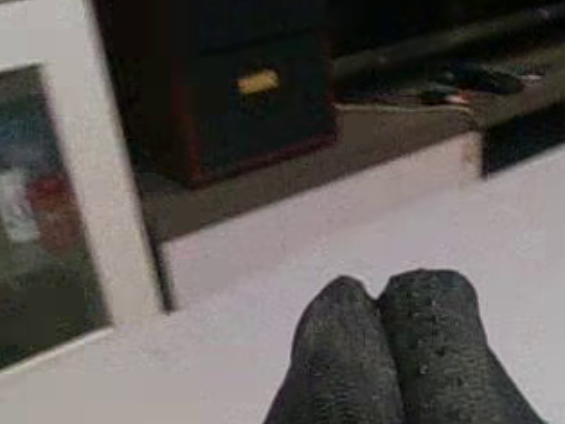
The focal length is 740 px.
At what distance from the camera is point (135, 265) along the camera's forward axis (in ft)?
2.79

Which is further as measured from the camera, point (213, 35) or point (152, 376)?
point (213, 35)

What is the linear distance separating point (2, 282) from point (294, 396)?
824 mm

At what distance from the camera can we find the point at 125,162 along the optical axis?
818mm

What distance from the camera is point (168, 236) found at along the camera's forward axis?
2.857 feet

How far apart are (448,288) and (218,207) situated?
2.688 feet

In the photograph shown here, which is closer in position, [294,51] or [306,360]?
[306,360]

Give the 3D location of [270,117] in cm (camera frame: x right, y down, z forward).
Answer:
(-1.2, -11.8, 94.9)

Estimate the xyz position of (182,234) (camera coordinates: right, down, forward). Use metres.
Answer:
(-0.116, 0.028, 0.878)

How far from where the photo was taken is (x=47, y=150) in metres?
0.81

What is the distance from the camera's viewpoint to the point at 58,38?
2.477 ft

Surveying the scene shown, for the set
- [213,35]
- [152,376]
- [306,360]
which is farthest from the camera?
[213,35]

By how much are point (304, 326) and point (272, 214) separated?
2.800 feet

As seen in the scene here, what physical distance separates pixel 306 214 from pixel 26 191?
345 millimetres

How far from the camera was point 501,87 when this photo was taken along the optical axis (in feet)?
3.85

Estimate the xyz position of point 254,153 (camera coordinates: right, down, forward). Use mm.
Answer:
(-33, -73, 951)

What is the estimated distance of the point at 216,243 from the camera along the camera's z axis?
0.90m

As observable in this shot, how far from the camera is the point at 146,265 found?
854mm

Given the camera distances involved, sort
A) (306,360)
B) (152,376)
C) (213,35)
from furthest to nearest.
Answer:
(213,35), (152,376), (306,360)

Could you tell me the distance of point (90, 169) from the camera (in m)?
0.80

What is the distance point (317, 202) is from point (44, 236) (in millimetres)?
344

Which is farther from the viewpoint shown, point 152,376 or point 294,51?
point 294,51

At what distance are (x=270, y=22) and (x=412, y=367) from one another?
872mm
